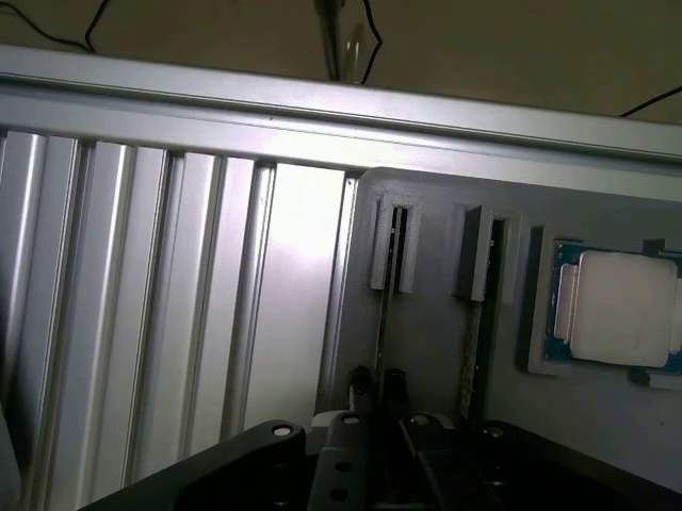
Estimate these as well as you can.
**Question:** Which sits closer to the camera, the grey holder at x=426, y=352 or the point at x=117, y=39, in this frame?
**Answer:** The grey holder at x=426, y=352, it seems.

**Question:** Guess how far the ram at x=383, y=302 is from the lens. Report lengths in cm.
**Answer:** Estimated at 17.3 centimetres.

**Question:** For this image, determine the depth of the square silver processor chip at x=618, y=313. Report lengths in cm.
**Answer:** 15.9 centimetres or so.

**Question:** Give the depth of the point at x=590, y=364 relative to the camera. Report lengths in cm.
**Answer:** It's about 17.1 centimetres away.

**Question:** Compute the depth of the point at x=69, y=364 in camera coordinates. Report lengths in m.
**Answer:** Depth: 0.180 metres.

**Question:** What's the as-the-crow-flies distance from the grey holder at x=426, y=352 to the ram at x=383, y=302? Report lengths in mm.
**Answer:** Straight line: 27 millimetres.

